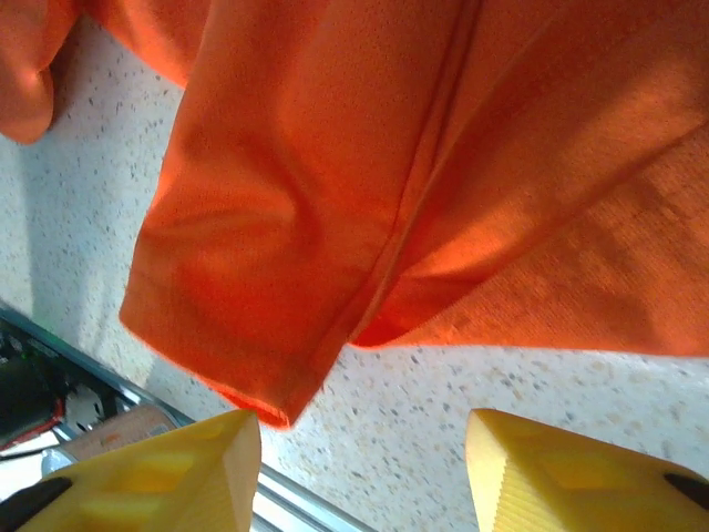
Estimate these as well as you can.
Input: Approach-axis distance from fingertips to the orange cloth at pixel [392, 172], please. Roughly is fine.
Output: 7 cm.
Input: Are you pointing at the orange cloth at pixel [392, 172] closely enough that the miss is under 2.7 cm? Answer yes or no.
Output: no
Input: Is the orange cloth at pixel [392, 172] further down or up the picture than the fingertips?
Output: Up.
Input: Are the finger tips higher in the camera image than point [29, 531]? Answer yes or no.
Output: Yes.
